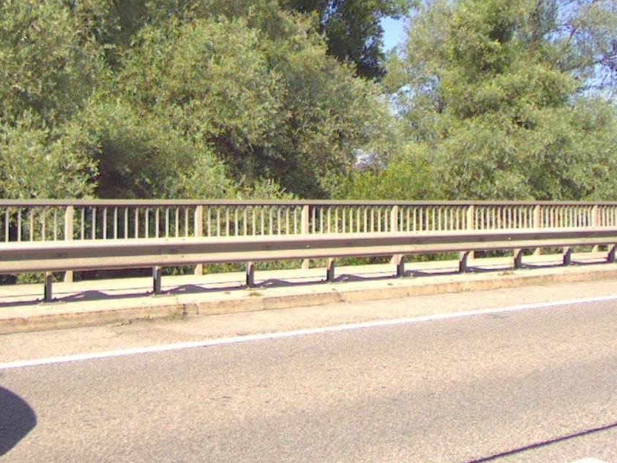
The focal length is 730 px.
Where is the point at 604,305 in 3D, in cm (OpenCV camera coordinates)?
(364, 86, 1020)

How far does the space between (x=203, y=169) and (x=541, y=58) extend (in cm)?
2628

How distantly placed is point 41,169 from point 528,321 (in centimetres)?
628

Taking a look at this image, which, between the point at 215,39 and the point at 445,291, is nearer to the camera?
the point at 445,291

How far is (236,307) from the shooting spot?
8.37m

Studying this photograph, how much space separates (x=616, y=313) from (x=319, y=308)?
353 centimetres

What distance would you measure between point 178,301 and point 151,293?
15.3 inches

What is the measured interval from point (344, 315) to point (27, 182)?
4923 millimetres

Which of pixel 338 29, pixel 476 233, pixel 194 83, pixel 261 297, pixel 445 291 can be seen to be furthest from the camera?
pixel 338 29

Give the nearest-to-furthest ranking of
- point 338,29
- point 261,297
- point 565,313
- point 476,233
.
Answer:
point 261,297
point 565,313
point 476,233
point 338,29

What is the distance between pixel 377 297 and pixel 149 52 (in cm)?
1019

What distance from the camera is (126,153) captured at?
53.8ft

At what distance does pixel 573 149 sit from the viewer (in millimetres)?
28880

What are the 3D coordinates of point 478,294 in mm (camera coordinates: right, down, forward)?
(2218, 799, 10546)

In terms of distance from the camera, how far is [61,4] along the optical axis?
12.0 meters

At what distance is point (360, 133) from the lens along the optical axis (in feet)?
81.8

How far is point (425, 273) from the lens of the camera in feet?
37.4

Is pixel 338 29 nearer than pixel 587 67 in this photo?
No

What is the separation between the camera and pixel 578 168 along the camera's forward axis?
29.4m

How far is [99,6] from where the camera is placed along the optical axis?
1189 centimetres

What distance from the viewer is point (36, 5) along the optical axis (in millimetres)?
10928

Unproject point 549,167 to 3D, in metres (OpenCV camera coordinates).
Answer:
(8.70, -2.36, 29.14)

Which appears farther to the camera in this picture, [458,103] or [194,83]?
[458,103]
